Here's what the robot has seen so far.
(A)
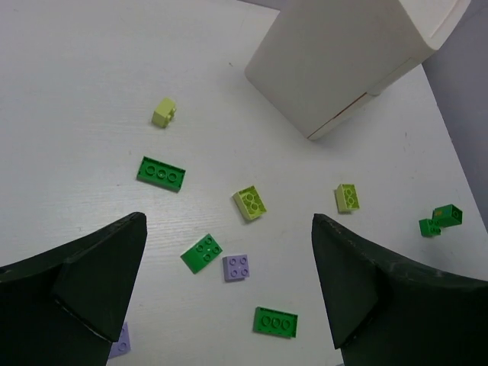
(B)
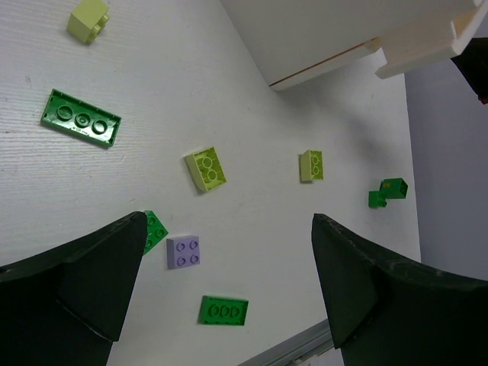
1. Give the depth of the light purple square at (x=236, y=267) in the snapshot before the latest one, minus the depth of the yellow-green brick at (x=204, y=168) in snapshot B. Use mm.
65 millimeters
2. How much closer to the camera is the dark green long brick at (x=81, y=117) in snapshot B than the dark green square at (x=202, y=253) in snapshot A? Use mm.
123 millimeters
